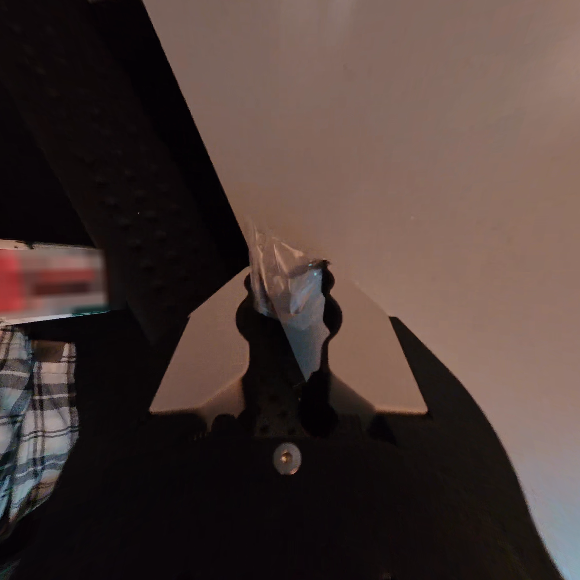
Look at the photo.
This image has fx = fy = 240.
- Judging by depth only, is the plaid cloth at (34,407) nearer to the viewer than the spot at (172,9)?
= no
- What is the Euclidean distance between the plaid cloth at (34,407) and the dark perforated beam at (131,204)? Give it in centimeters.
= 20.3
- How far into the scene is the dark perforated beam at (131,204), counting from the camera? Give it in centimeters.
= 15.2
